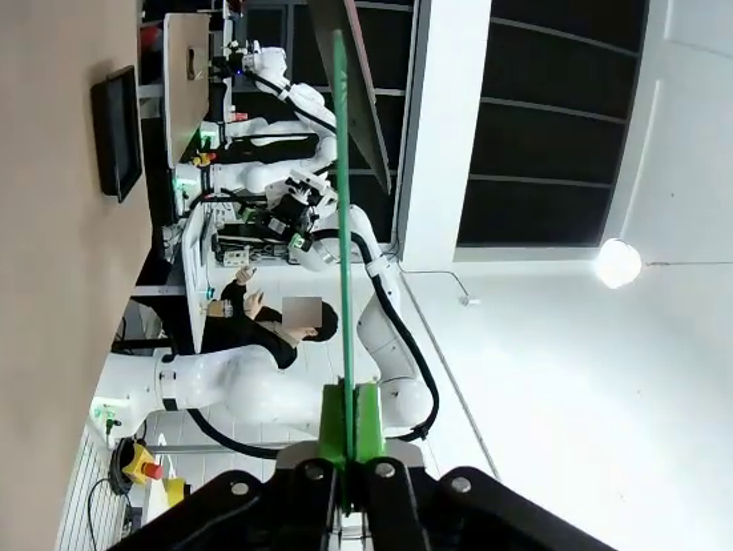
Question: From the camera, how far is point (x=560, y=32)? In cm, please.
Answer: Approx. 434.8 centimeters.

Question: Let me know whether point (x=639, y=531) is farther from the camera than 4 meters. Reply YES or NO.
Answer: NO.

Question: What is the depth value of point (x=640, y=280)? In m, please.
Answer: Approx. 5.139 meters.

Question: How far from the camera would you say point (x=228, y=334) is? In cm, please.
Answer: Approx. 240.8 centimeters.

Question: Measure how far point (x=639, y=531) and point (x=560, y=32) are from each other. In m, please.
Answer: Approx. 4.643 meters.

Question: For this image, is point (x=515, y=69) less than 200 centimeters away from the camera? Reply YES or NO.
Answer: NO.

